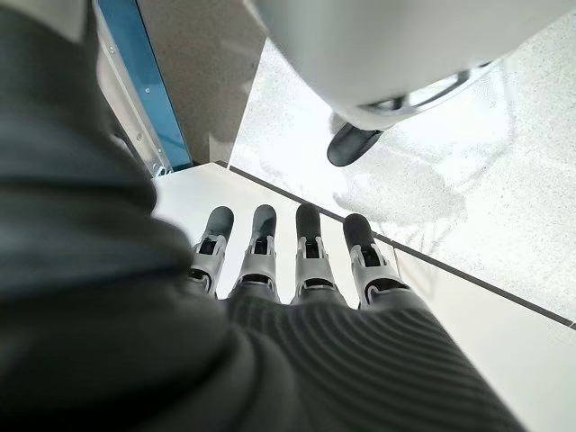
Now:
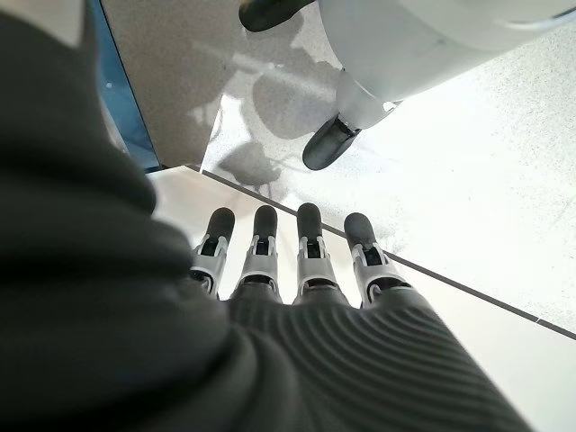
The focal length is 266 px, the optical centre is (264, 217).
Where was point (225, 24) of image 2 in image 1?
[253, 22]
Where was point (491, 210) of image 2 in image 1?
[526, 210]
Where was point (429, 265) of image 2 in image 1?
[457, 265]
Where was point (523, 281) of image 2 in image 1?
[557, 284]
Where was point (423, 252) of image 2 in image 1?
[450, 251]
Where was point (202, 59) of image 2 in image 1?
[230, 58]
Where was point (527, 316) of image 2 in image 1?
[559, 320]
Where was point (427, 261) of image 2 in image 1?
[454, 260]
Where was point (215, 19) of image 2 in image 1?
[243, 17]
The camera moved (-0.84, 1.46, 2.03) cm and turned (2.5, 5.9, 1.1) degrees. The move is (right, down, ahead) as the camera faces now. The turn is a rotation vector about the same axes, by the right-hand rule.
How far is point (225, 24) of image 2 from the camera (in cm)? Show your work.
In image 1: (253, 22)
Lens distortion: small
With the camera's turn undone = (253, 22) rotated by (-2.5, -5.9, -1.1) degrees = (223, 38)
Disparity in y = 38 - 24 = 14 px
Pixels from centre = 38 - 217 = -179 px
Depth = (focal length × move down - pixels from centre × move ahead) / disparity = (266 × 1.46 - (-179) × 2.03) / 14 = (388.36 - (-363.37)) / 14 = 751.73 / 14 = 53.7 cm
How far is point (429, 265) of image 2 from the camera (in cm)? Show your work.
In image 1: (457, 265)
Lens distortion: small
With the camera's turn undone = (457, 265) rotated by (-2.5, -5.9, -1.1) degrees = (420, 270)
Disparity in x = 420 - 429 = -9 px, too small to triangulate
Depth by eye ≈ 58.5 cm
